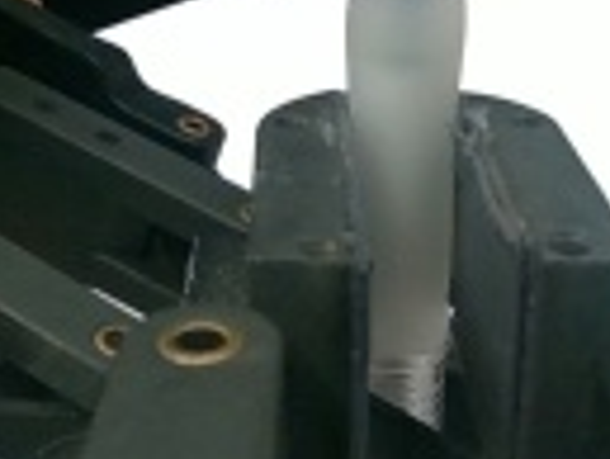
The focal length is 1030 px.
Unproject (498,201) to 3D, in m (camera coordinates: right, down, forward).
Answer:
(0.015, -0.002, 0.079)

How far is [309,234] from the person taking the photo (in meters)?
0.069

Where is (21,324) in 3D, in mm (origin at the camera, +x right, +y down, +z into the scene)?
(-28, 9, 104)

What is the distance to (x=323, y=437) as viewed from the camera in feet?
0.246

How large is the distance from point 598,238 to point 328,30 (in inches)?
15.48

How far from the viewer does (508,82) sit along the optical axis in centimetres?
40.2

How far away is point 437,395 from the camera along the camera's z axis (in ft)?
0.326

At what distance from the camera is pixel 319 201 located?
0.239 feet

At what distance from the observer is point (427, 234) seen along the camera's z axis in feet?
0.292

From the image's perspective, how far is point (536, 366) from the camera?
74mm

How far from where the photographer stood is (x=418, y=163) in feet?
0.278

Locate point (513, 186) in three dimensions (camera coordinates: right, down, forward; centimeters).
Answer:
(1.6, -0.3, 7.9)

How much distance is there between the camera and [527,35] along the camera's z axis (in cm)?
42.8
